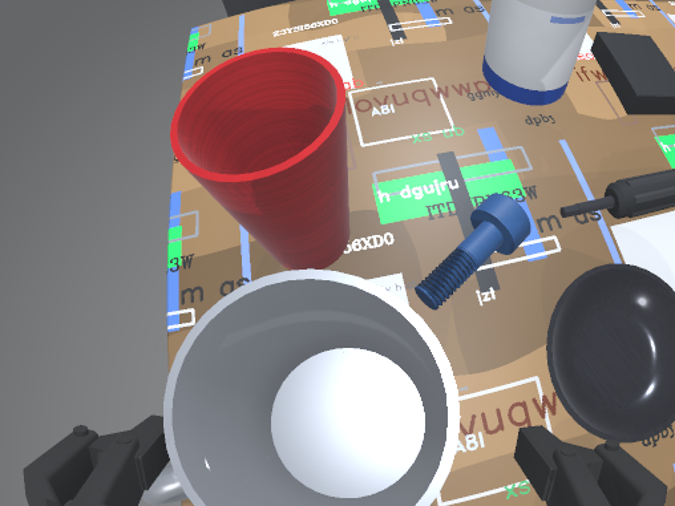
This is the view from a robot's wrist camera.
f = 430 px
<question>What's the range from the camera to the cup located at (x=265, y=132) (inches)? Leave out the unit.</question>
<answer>8</answer>
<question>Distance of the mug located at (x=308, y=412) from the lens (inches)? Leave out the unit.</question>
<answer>8</answer>
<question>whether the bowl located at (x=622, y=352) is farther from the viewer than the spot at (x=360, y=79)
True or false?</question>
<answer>false</answer>
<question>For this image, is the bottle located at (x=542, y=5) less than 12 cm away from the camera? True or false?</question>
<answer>false</answer>
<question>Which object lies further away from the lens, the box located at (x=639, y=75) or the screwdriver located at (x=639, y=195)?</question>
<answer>box</answer>
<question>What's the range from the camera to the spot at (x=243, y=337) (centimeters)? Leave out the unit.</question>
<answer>14</answer>
